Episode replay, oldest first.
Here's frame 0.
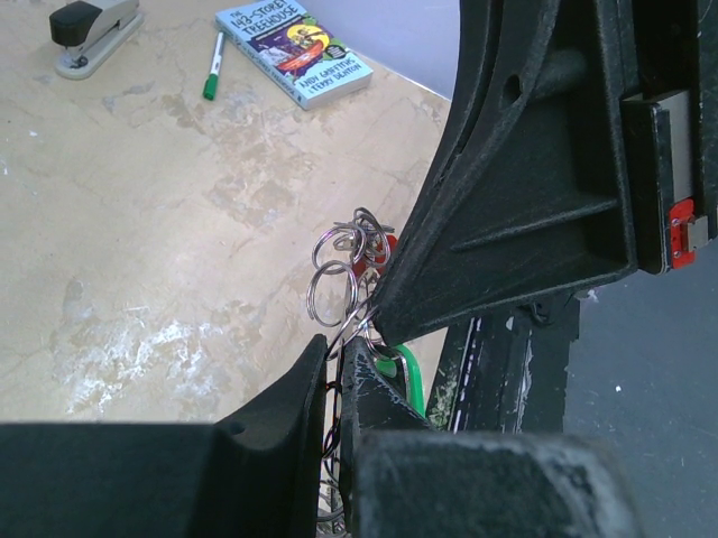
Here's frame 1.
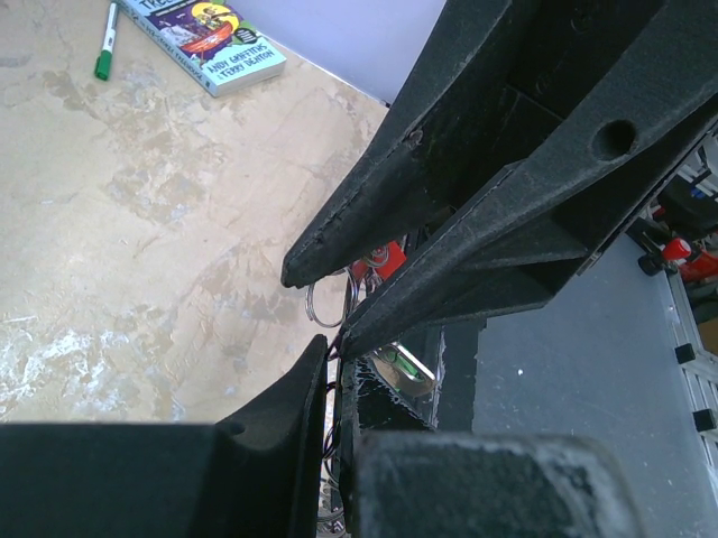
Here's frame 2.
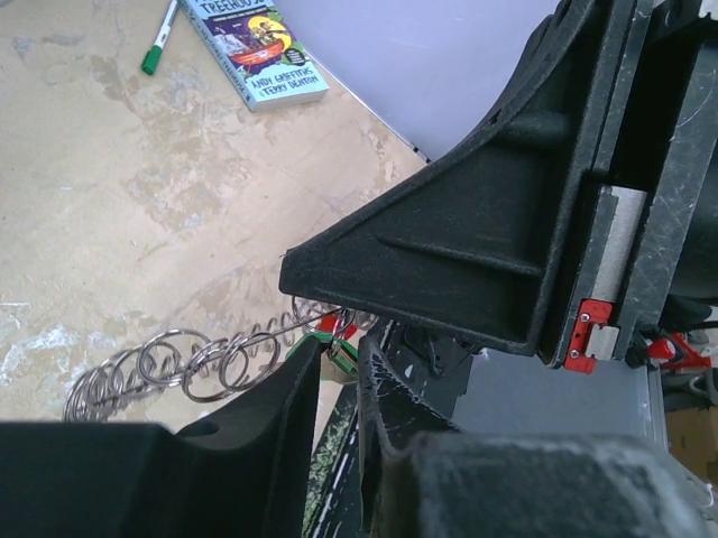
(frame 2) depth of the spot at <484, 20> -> I'd estimate 604 mm.
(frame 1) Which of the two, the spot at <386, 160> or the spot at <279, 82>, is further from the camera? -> The spot at <279, 82> is the more distant one.
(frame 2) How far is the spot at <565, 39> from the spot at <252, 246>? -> My estimate is 406 mm.
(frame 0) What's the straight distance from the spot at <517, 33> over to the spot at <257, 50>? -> Estimated: 567 mm.
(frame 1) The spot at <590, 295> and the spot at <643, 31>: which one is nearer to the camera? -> I'd say the spot at <643, 31>.
